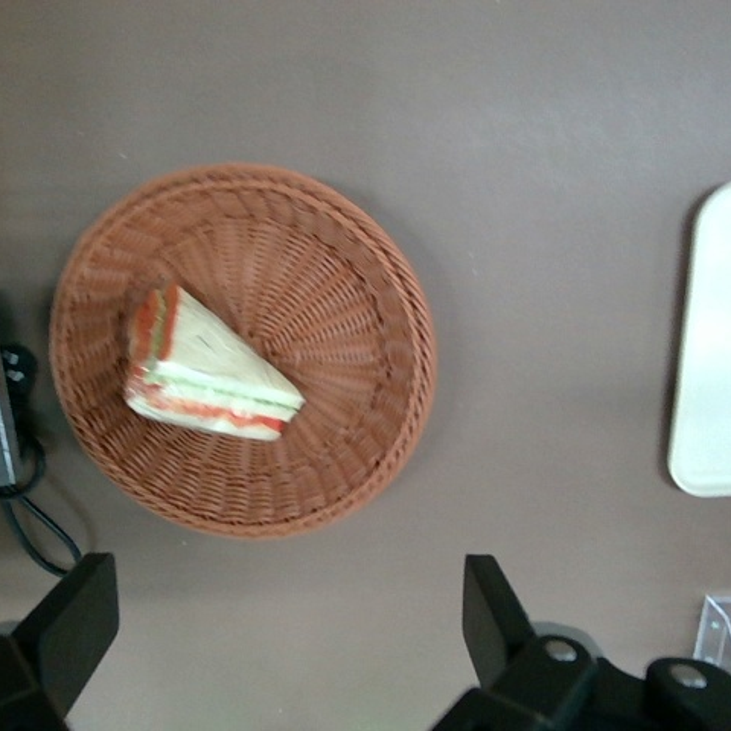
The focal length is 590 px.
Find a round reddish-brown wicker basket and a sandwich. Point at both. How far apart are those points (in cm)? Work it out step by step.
Round reddish-brown wicker basket: at (351, 305), depth ~ 47.5 cm
Sandwich: at (207, 373), depth ~ 39.7 cm
Difference in the image plane ~ 11.2 cm
Depth difference = 47.5 - 39.7 = 7.8 cm
Distance = sqrt(difference in the image plane**2 + depth difference**2) = sqrt(11.2**2 + 7.8**2) = 13.6 cm
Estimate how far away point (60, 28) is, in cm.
43.5
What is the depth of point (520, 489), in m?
0.529
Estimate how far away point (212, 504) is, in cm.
49.5
